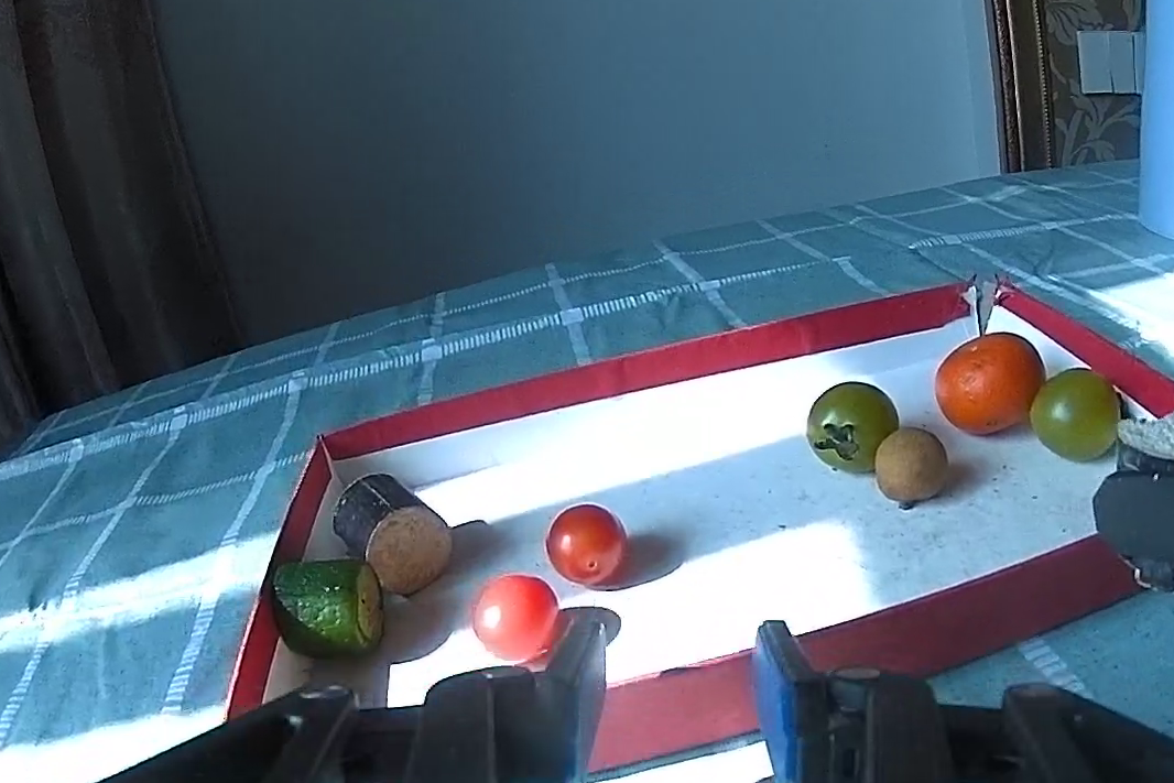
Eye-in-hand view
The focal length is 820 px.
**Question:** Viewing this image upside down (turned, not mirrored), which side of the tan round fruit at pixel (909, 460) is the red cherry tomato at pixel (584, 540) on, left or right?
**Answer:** right

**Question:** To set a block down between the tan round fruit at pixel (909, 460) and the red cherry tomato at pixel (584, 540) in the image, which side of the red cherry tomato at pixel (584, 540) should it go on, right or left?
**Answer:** right

